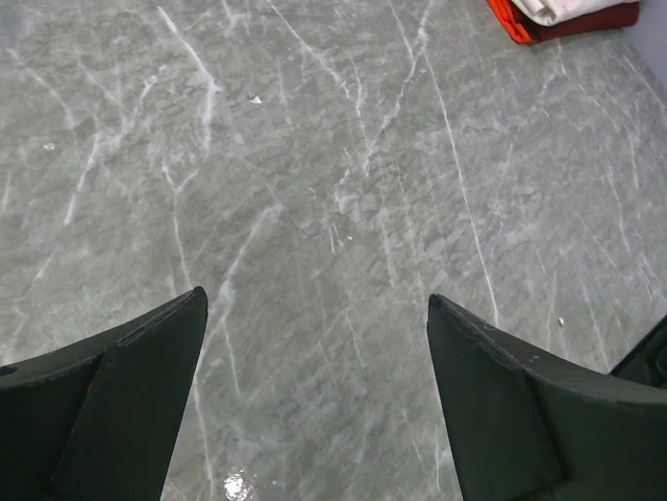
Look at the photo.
Give me the direct distance from the point at x=35, y=390 to the point at x=47, y=451. I need it in centimetres. No need to be exact. Format: JSON Answer: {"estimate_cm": 1}
in the picture how much farther away the point at x=603, y=357 is than the point at x=494, y=409
I need it in centimetres. No need to be exact. Format: JSON Answer: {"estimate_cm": 34}
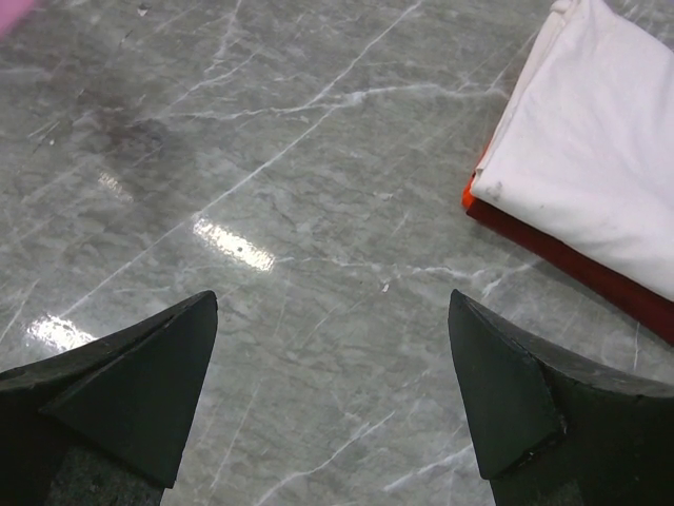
Give me the direct distance from the point at x=113, y=387 to the point at x=199, y=449. I need it in centimetres. No need to be exact. Format: JSON Answer: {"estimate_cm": 27}
in the picture how much farther away the point at x=379, y=45 is than the point at x=587, y=409
I need it in centimetres. No need to be exact. Format: JSON Answer: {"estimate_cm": 35}
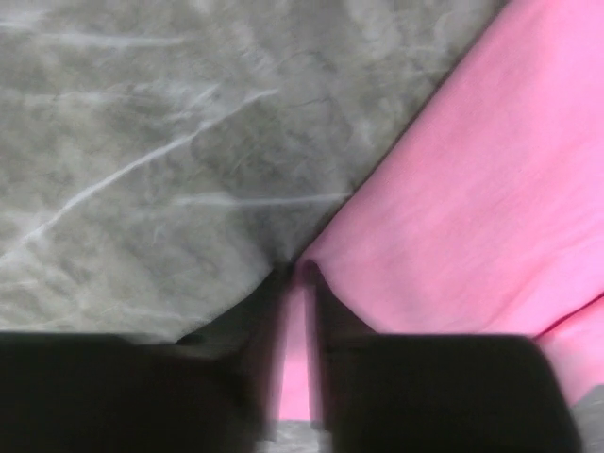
Give me the direct distance from the point at x=415, y=160 to the point at x=90, y=86. I need it in centimetres. No need to be exact. Format: JSON Answer: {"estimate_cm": 10}
in the picture how much farther away the point at x=470, y=258 is than the point at x=415, y=160
I need it in centimetres. No need to be exact. Format: JSON Answer: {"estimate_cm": 4}
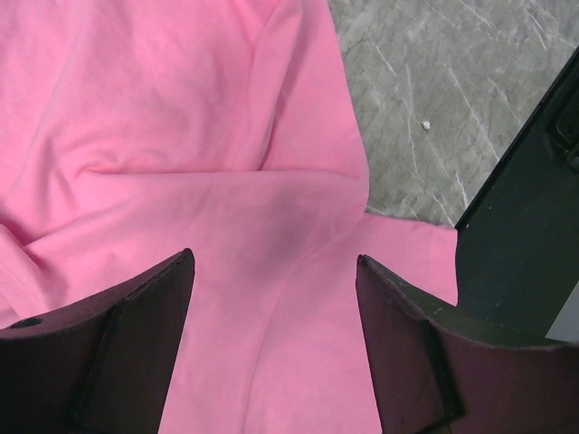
Give me the direct distance from the point at x=361, y=53 to the point at x=441, y=117. I need it in centimetres. No need to be exact. Format: JSON Answer: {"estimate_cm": 9}
